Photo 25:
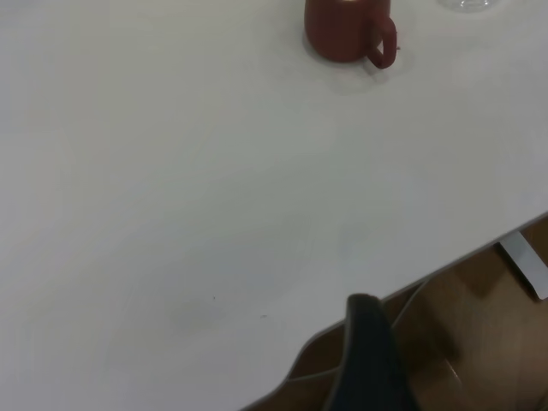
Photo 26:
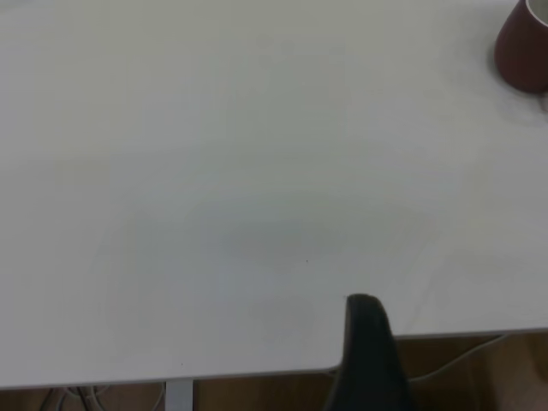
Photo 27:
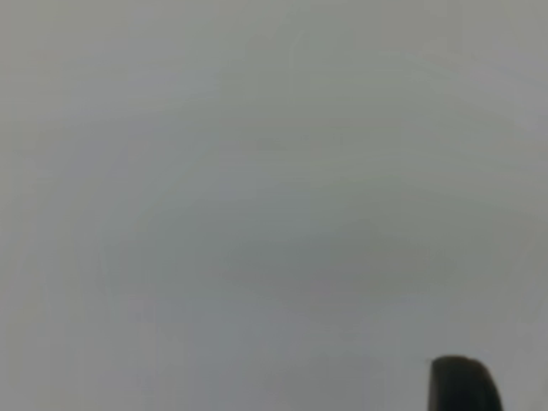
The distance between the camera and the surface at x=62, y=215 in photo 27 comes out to 52 centimeters.
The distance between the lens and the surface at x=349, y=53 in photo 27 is 55 centimeters.
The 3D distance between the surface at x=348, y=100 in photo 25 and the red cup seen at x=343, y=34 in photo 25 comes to 7 centimeters.
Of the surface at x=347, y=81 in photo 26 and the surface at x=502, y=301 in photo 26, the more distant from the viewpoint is the surface at x=347, y=81 in photo 26.
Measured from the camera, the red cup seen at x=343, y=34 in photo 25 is 55 centimeters away.
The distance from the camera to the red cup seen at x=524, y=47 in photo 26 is 52 centimeters.
